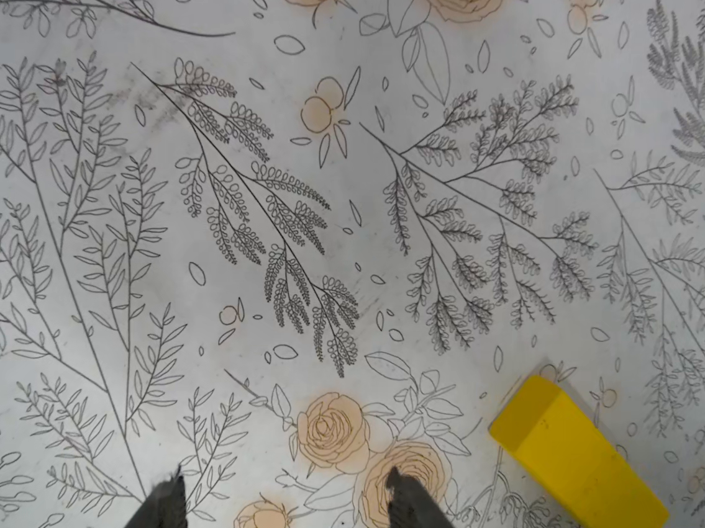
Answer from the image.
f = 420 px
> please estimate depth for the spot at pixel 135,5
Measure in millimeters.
108 millimeters
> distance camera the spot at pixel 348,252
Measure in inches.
5.7 inches
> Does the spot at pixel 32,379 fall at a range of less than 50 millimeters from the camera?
no
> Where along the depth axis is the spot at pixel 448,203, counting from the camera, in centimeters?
15.9 centimeters
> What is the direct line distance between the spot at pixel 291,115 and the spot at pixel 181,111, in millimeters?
34 millimeters
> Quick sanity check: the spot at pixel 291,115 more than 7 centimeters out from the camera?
yes
